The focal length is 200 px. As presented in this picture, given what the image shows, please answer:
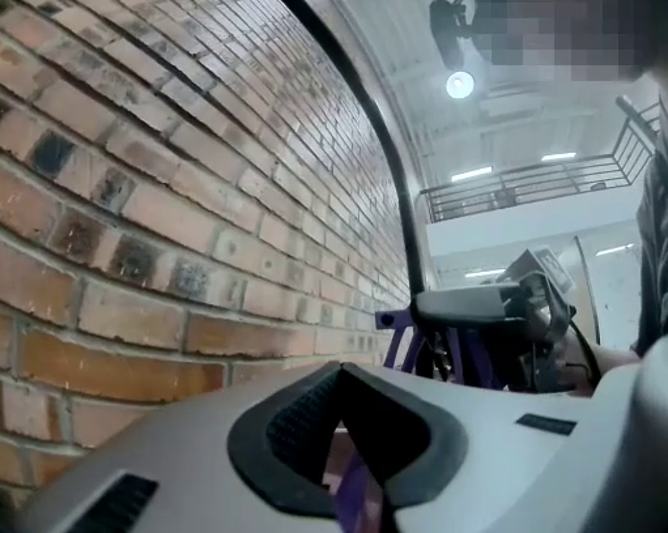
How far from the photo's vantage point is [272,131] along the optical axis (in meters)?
0.372

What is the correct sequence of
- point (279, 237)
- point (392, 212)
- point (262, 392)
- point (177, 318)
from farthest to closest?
1. point (392, 212)
2. point (279, 237)
3. point (177, 318)
4. point (262, 392)

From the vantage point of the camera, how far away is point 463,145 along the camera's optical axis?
409.7cm

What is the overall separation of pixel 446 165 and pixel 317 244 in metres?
5.925

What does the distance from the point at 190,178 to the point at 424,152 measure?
19.401 feet

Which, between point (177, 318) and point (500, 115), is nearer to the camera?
point (177, 318)

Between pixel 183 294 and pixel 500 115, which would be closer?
pixel 183 294

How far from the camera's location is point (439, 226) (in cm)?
342.2

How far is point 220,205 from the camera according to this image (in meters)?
0.264

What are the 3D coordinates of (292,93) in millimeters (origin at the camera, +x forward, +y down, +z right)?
(447, -491, -122)

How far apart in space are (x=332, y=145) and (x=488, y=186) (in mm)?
4370

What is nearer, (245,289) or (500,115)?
(245,289)

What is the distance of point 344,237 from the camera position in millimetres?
584

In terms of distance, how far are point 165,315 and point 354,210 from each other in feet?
2.037

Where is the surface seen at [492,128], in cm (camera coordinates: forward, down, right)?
(341.9, -339.8, 385.4)

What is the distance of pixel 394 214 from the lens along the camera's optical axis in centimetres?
123.1

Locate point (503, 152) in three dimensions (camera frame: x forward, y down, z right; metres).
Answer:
(3.586, -2.895, 4.263)

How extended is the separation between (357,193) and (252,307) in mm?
596

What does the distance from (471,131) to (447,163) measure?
1079 mm

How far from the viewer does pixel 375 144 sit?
45.65 inches

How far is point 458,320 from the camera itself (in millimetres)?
135

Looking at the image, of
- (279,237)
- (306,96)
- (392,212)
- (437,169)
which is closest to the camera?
(279,237)

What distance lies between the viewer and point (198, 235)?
23.3cm
